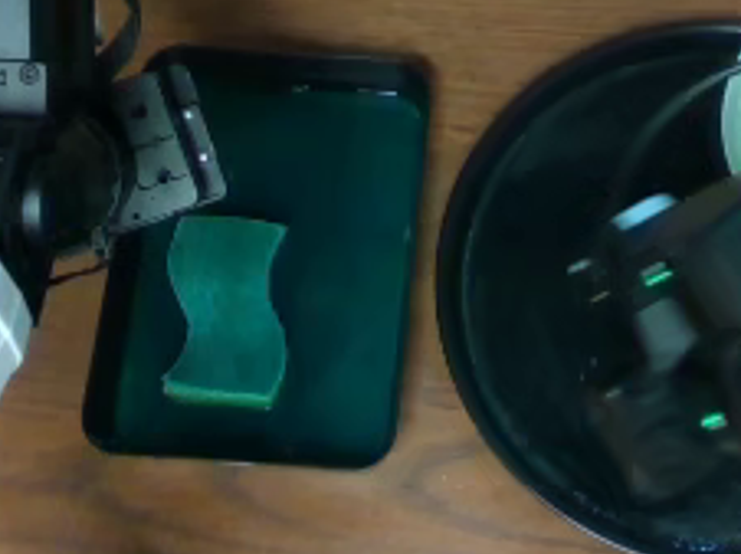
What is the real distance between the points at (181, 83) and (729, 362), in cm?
28.6
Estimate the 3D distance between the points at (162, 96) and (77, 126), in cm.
6.0
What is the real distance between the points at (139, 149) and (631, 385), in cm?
25.6
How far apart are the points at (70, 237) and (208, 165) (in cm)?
16.0
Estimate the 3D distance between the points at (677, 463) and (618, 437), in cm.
3.3
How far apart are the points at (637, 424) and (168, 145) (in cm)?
25.7
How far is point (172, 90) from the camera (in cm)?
70.7
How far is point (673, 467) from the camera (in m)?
0.724
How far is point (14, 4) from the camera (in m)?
0.553
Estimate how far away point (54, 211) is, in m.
0.529
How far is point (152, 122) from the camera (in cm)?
68.2
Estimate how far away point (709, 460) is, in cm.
73.1
